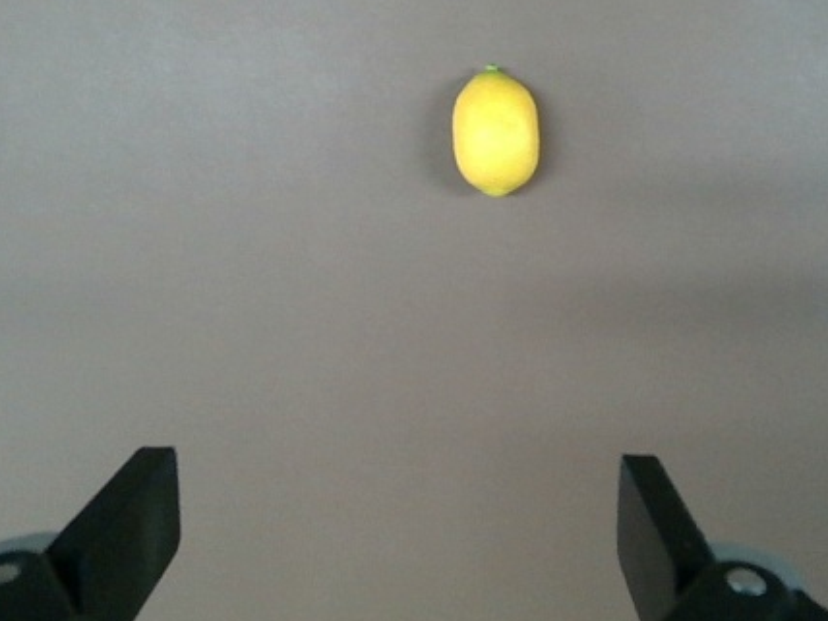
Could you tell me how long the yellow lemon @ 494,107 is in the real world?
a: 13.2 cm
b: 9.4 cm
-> b
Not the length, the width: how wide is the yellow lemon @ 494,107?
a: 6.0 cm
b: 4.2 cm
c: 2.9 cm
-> a
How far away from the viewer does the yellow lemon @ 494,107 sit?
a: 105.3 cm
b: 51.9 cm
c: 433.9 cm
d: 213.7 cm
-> b
